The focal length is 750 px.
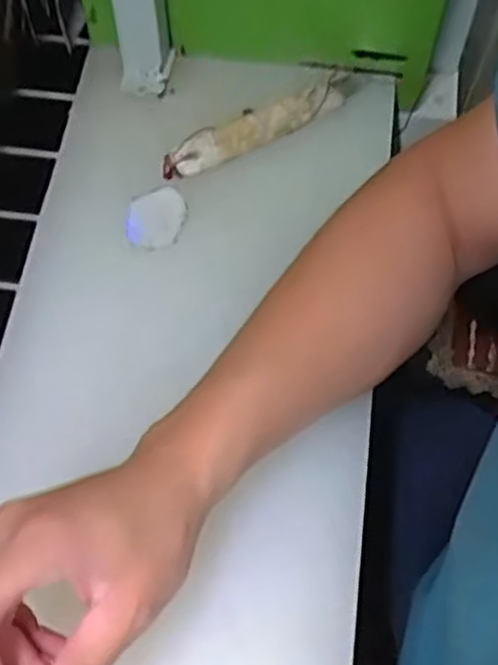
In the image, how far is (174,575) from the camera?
34.0 cm

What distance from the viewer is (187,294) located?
547mm

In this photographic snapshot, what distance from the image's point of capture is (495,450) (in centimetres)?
34.3

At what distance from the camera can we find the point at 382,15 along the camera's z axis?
577 mm

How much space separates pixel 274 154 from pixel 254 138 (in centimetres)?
1.8

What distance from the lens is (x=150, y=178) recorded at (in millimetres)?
585

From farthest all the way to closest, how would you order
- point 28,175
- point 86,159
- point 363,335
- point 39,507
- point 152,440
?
point 28,175 > point 86,159 > point 363,335 > point 152,440 > point 39,507

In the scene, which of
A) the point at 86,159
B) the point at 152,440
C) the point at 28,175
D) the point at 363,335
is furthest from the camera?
the point at 28,175

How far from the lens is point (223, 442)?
0.38 metres

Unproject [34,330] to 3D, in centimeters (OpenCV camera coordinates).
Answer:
(-14.0, 0.1, 49.8)

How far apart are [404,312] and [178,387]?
0.633ft

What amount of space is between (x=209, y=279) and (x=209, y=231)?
34 mm

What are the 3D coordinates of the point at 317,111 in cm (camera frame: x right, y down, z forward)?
(5.0, -15.6, 58.2)

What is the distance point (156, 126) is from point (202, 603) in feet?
1.18

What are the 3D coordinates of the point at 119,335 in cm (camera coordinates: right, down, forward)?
(-9.0, 0.5, 52.6)

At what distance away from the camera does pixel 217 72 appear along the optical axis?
622 millimetres

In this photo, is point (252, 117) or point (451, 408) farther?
point (451, 408)

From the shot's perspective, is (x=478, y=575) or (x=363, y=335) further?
(x=363, y=335)

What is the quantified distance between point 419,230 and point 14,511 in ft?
0.84

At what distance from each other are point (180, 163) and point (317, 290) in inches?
7.26

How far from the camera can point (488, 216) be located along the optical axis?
0.42 m

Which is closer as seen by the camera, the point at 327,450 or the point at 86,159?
the point at 327,450

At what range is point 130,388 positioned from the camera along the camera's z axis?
534mm
